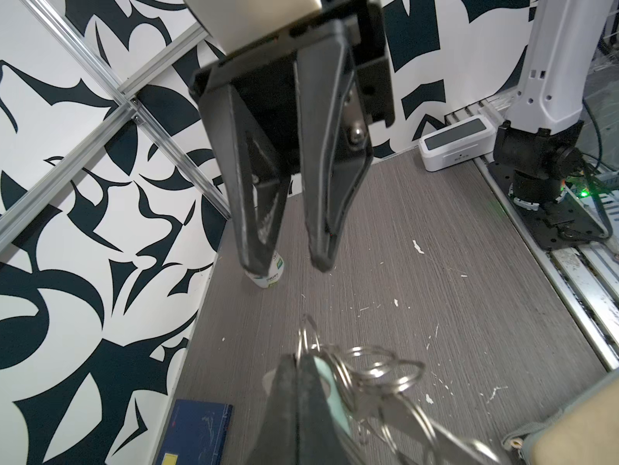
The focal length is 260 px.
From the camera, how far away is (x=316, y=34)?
0.11m

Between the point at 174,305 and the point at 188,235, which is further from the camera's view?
the point at 188,235

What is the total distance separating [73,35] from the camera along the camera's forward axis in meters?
0.54

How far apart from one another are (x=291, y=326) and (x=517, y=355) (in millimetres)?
351

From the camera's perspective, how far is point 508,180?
1.629 feet

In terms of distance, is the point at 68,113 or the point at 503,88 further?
the point at 503,88

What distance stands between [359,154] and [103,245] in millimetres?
625

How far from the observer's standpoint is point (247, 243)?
10.3 cm

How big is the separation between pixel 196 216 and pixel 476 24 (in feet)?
2.72

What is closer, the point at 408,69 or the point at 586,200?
the point at 586,200

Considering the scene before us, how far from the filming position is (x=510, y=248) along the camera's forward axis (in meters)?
0.44

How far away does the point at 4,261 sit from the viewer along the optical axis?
1.296ft

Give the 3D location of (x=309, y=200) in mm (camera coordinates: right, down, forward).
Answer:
(0, -11, 95)

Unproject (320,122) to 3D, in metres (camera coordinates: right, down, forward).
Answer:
(0.004, -0.040, 0.099)

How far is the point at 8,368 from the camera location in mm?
379

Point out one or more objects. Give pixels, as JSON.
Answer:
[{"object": "keys", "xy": [339, 382]}, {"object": "printed roll", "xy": [271, 274]}, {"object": "rings", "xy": [379, 368]}]

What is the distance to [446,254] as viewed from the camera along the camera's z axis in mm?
478

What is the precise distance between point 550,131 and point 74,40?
91.3 centimetres
